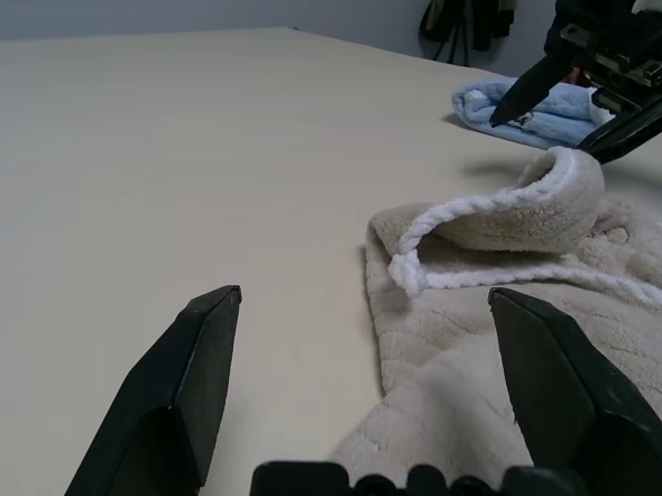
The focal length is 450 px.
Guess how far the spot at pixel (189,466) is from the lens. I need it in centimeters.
7.9 cm
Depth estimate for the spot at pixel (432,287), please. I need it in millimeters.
228 mm
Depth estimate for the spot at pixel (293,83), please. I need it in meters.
0.626 m
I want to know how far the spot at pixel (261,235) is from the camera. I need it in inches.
10.9 in
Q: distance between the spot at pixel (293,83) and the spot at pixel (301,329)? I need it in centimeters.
49.7 cm
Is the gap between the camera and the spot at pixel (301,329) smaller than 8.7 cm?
No
